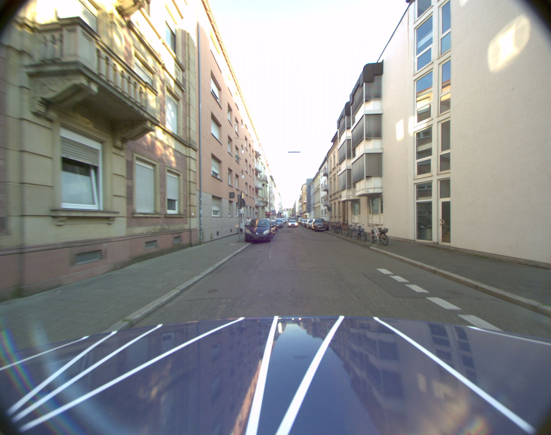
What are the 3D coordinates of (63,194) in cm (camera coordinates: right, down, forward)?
(-501, -60, 456)

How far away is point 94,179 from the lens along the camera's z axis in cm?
513

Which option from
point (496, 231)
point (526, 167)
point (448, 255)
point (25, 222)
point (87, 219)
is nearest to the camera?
point (25, 222)

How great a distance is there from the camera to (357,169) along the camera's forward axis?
1594 centimetres

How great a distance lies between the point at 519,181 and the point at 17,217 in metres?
12.2

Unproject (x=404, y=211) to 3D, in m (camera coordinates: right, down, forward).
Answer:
(7.58, -0.47, 11.46)

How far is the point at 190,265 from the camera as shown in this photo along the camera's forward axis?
271 inches

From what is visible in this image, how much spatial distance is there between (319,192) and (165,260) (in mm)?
40737

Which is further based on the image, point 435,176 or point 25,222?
point 435,176

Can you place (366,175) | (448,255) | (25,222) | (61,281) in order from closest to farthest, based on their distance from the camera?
(25,222)
(61,281)
(448,255)
(366,175)

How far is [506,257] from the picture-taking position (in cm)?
607

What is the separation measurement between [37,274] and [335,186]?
96.6 feet

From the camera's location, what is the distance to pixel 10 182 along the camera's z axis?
3.52 meters

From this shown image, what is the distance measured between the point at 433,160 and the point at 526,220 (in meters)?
5.27

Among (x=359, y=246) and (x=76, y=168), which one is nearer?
(x=76, y=168)

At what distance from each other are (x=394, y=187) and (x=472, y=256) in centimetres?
631

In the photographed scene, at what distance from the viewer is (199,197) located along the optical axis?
10742 millimetres

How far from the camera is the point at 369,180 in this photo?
47.2 ft

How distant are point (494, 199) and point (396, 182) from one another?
6.09 metres

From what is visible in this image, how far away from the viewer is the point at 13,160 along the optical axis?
3.56 meters

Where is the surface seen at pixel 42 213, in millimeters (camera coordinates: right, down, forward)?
(-4717, -127, 3906)

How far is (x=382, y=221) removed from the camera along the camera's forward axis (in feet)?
47.2

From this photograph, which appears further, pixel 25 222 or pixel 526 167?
pixel 526 167
